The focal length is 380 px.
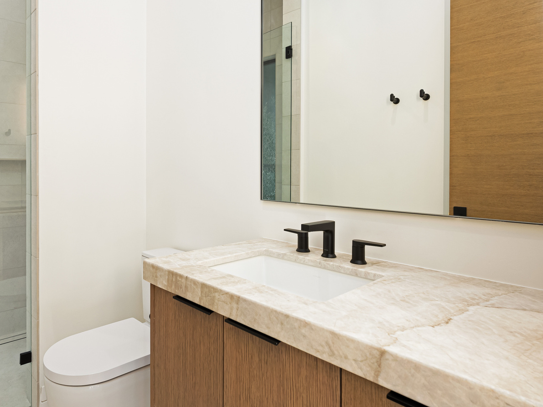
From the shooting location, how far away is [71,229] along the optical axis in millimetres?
1749

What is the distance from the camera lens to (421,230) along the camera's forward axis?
3.92 feet

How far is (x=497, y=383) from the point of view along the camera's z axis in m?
0.59

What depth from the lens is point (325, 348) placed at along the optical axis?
732mm

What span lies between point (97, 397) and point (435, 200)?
1261mm

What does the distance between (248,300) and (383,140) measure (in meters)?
0.69

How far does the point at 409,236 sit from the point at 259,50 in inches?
35.0

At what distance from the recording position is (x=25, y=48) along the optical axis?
5.18ft

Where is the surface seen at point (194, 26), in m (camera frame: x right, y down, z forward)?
(-0.38, -0.86, 1.73)

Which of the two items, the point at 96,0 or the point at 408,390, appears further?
the point at 96,0

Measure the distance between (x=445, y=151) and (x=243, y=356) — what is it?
763 mm

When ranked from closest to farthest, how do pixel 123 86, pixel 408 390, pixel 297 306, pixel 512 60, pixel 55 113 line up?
pixel 408 390, pixel 297 306, pixel 512 60, pixel 55 113, pixel 123 86

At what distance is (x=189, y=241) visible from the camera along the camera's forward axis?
6.10ft

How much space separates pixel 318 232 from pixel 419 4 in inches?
30.6

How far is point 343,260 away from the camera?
49.7 inches

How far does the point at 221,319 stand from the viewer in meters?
0.96

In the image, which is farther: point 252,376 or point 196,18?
point 196,18

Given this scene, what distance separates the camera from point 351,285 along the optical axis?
3.85 feet

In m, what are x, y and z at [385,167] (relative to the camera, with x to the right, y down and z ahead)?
(0.33, -0.12, 1.26)

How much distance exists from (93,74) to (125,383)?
4.71ft

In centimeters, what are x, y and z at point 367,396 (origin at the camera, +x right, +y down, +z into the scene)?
(15, 32, 71)

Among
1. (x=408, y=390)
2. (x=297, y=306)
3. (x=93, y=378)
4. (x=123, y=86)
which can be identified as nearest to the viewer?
(x=408, y=390)
